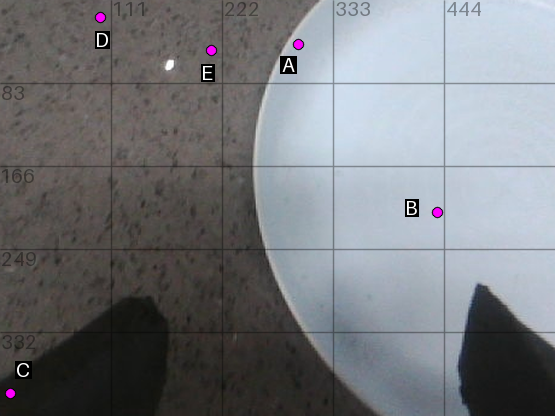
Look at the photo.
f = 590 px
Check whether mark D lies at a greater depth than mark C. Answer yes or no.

yes

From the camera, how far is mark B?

That's 209 mm.

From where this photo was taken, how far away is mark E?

223 mm from the camera.

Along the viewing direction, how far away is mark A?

Depth: 204 mm.

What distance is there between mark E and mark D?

I'd say 42 mm.

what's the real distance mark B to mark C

About 161 mm.

